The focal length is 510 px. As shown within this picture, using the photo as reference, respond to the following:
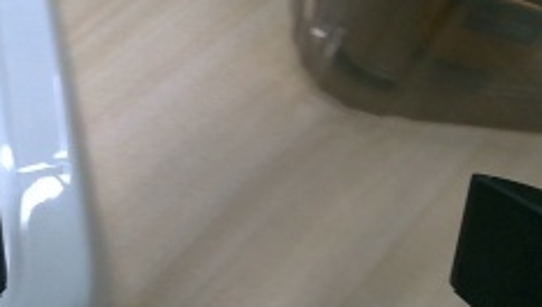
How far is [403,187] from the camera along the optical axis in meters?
0.156

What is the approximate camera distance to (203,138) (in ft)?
0.498

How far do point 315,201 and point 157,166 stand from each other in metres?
0.047

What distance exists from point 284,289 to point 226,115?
0.055 metres

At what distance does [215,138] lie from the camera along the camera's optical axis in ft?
0.500

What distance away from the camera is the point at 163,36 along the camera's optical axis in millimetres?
167

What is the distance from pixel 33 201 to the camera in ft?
0.433

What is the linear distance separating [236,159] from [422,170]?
0.056 m

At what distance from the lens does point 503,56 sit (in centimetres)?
18.5

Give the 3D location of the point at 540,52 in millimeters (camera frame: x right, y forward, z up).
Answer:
(89, 188, 34)

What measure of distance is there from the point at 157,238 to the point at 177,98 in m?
0.046

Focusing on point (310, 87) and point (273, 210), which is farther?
point (310, 87)

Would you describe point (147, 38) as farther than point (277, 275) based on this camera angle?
Yes

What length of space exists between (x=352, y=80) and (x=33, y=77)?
10.2 centimetres

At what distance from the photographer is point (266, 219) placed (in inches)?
5.66

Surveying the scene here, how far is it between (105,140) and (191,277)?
0.159 ft

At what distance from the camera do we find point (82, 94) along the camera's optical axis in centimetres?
15.2

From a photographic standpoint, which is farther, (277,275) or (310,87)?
(310,87)

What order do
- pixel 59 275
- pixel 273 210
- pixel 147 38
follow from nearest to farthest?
1. pixel 59 275
2. pixel 273 210
3. pixel 147 38

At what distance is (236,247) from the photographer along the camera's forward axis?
0.138 metres

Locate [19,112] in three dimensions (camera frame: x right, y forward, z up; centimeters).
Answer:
(-7.6, 14.3, 1.3)

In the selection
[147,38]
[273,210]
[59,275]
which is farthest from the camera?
[147,38]

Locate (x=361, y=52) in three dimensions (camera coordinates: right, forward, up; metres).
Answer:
(0.029, 0.176, 0.034)
